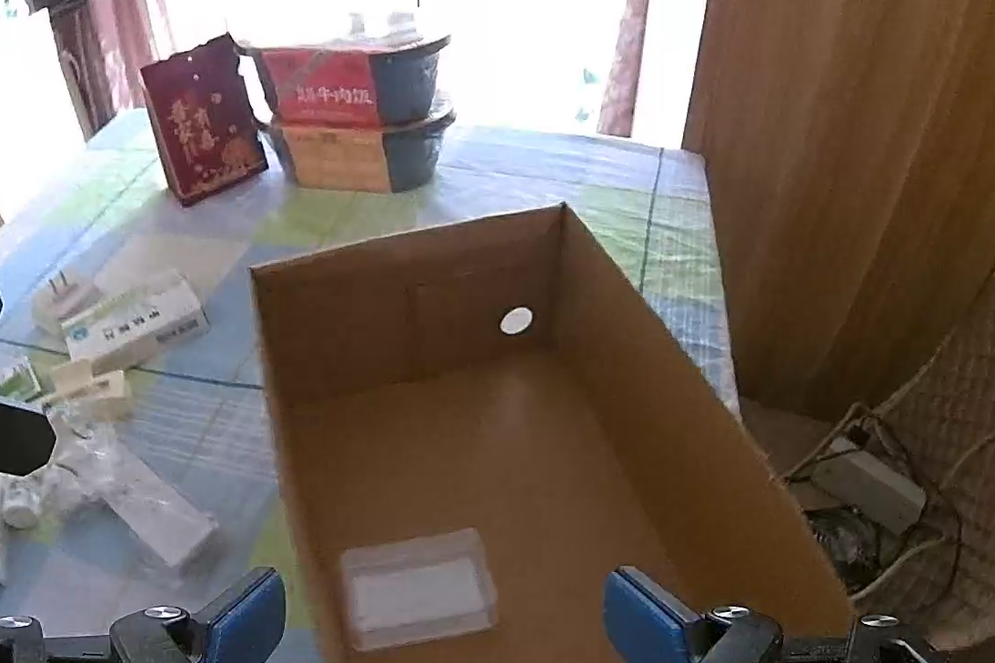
Which way must the brown cardboard box near column 577, row 439 move to reach the white charger block near column 427, row 587, left or right? Return JSON.

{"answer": "left"}

To put the white charger block near column 427, row 587 at the brown cardboard box near column 577, row 439, which way in the frame must it move? Answer with up or down. Return JSON.

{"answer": "up"}

Looking at the gripper camera image, is the white charger block near column 427, row 587 wider than 0.04 m? Return JSON.

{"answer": true}

